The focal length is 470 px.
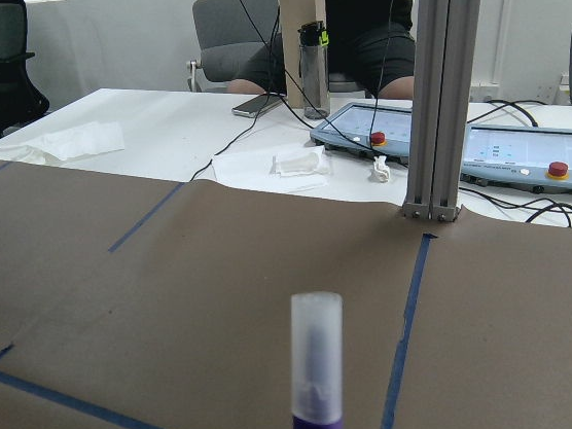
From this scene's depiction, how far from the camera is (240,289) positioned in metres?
0.55

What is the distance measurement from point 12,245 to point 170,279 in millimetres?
270

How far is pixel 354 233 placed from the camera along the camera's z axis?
2.043 feet

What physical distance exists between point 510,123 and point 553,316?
70.4 cm

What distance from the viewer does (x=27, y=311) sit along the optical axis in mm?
550

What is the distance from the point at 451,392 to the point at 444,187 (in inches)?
10.63

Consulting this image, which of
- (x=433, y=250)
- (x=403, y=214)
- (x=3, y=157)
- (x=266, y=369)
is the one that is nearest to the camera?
(x=266, y=369)

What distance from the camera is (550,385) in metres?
0.41

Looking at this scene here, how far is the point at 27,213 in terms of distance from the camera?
0.74 meters

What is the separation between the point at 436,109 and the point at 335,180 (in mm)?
403

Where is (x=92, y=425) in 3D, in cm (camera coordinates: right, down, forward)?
(-17.2, 18.7, 41.7)

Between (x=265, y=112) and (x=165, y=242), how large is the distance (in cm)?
73.5

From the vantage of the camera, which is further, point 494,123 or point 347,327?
point 494,123

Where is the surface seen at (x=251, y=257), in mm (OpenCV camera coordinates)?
(-44, 54, 598)

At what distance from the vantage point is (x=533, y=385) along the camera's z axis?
41.6 cm

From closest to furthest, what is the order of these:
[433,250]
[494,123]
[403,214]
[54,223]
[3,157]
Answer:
[433,250] → [403,214] → [54,223] → [494,123] → [3,157]

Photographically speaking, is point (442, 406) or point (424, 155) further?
point (424, 155)

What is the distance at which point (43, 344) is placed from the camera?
1.654ft

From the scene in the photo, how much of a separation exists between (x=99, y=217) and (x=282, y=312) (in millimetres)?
357

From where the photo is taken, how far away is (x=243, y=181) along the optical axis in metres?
0.98

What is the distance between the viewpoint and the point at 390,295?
0.52 metres

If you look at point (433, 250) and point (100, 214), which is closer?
point (433, 250)

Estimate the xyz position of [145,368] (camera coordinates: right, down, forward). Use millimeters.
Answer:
(-138, 152, 465)
